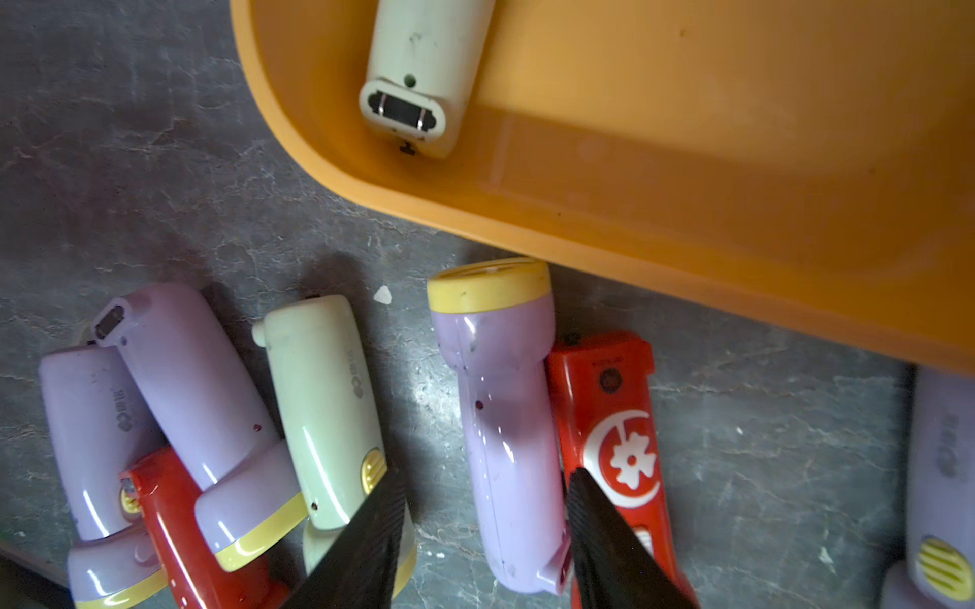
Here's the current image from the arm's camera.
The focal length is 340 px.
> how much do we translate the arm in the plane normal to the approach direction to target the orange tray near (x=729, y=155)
9.1 cm to the right and 7.5 cm up in the end effector's frame.
